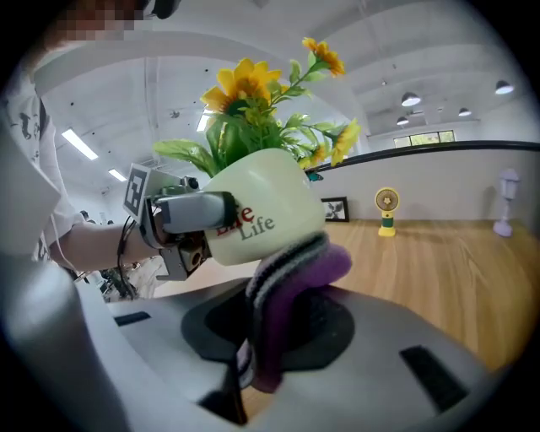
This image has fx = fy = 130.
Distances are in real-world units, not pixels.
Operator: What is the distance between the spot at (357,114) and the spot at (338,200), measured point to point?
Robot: 4494mm
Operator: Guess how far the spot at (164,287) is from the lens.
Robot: 378mm
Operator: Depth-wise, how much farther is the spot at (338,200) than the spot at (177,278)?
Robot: 363mm
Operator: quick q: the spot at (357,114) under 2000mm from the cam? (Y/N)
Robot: N
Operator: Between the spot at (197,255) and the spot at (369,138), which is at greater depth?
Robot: The spot at (369,138)
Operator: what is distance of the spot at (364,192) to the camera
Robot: 433mm
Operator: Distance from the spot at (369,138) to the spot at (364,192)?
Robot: 5917mm
